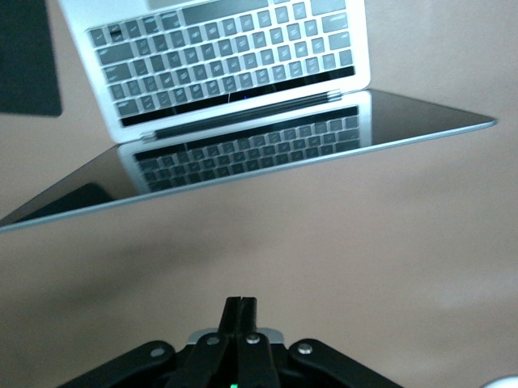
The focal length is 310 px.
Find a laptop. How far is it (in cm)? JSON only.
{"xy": [171, 65], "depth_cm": 33.9}
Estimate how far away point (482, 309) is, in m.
0.479
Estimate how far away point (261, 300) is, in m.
0.453
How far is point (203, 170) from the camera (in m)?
0.221
